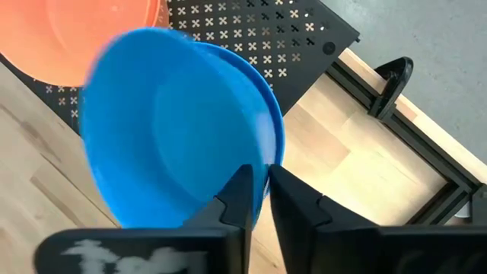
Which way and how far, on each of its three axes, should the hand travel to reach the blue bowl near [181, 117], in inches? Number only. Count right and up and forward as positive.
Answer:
[-2.0, 0.4, 2.3]
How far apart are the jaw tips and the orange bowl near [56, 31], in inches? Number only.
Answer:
7.9
